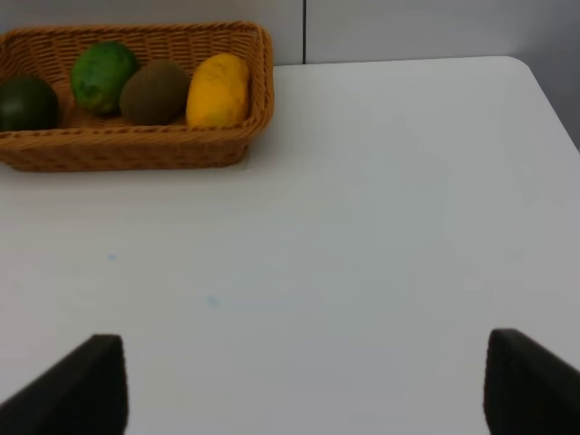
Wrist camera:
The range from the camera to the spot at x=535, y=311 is 417 mm.
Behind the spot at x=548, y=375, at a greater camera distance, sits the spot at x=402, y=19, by 531 mm.
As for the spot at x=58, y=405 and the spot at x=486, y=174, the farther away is the spot at x=486, y=174.
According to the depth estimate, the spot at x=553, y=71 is 684 mm from the camera.
